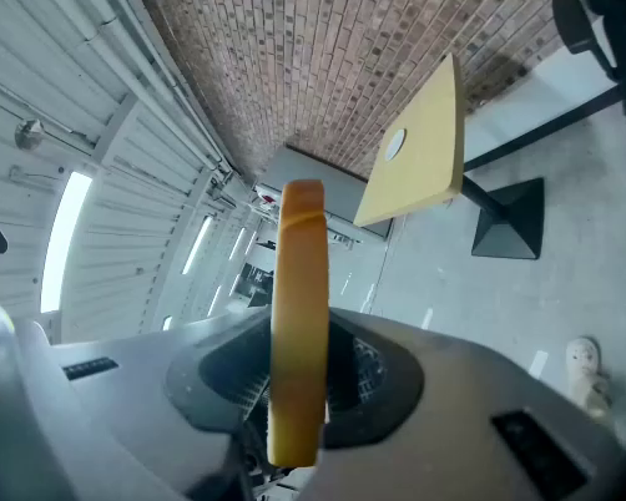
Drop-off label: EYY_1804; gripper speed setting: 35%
[request] am i right that the surface at (158,143) is further from camera than the surface at (307,81)
Format: JSON
[reply] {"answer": true}
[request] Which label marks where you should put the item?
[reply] EYY_1804
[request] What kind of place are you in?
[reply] I'm in a large indoor space with a brick wall, a white ribbed ceiling and a smooth grey floor.
[request] How far does the camera sit from the surface at (281,82) in meters? Roughly is fine. Format: JSON
[reply] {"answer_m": 1.01}
[request] What's the depth of the surface at (248,152) in this frame in meters? Roughly is fine. Format: JSON
[reply] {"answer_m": 2.54}
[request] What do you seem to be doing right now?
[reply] I seem to be holding a long orange-yellow object in my gripper near a small table.
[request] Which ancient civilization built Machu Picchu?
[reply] The Inca
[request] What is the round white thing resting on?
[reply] The light wooden tabletop
[request] Which lies at a shorter distance from the camera: the spot at (299,315) or the plate at (395,142)? Format: JSON
[reply] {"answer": "spot at (299,315)"}
